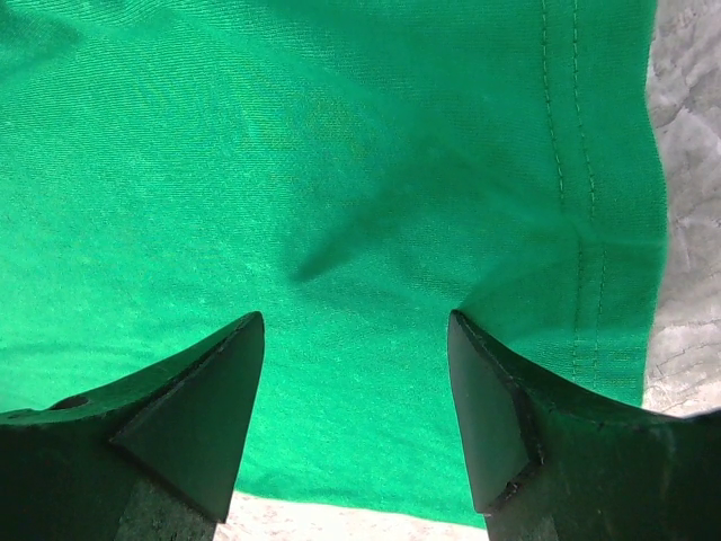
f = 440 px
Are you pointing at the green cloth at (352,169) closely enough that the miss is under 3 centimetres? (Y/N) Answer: N.
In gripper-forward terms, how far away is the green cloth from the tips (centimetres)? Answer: Roughly 2.0 centimetres ahead of the tips.
